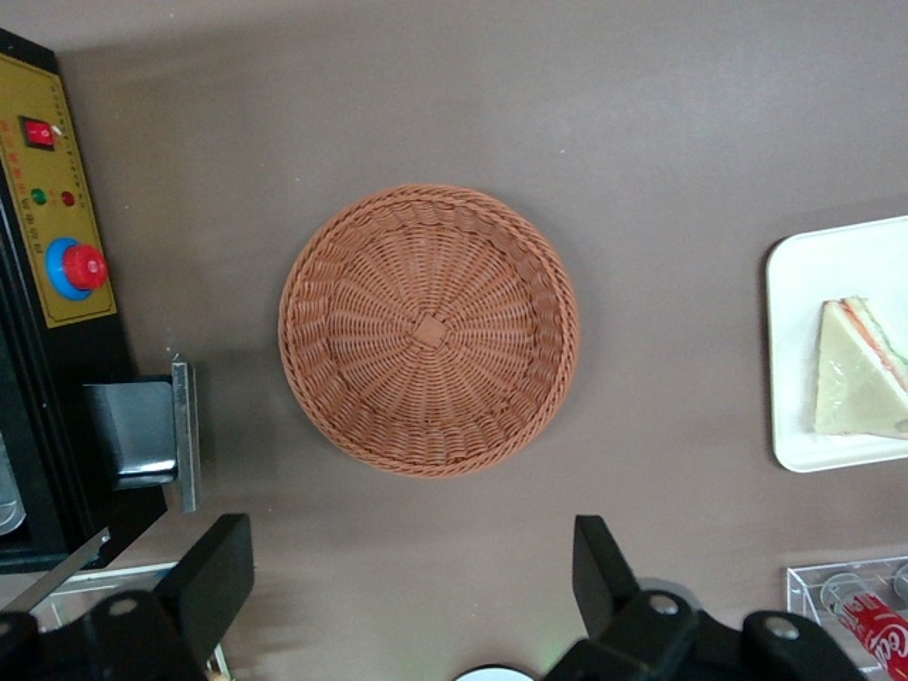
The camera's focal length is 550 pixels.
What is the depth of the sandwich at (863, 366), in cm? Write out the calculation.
Actual size ≈ 14.6 cm
Edge pixels: (860, 433), (866, 301)
Apparent size = √((866 - 860)² + (433 - 301)²) = 132 px
Distance from the camera = focal length × actual size / apparent size = 550 × 14.6 / 132 = 60.8 cm
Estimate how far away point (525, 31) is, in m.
0.52
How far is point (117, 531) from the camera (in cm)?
53.5
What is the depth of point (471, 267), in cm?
55.9
